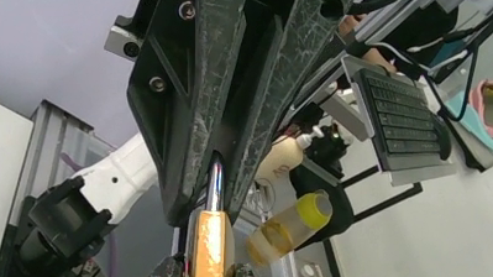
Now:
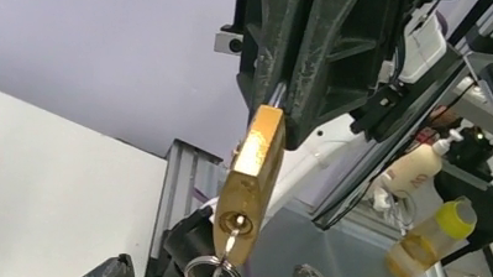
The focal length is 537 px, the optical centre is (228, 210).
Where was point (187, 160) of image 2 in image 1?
[55, 123]
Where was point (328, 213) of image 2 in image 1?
hidden
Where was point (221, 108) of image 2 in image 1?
[96, 74]
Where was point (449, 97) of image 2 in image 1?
[321, 94]
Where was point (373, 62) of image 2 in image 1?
moved
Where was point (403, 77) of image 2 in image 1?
hidden
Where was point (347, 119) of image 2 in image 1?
hidden
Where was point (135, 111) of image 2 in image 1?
[0, 63]
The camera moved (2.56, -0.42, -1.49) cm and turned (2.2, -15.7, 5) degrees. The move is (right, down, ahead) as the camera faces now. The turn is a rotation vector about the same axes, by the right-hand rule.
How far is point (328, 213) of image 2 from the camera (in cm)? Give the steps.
Same point in image 1: hidden, so can't triangulate
Depth: about 96.0 cm
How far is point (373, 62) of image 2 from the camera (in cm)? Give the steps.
Same point in image 1: it moved, so can't triangulate
Depth: about 22.0 cm
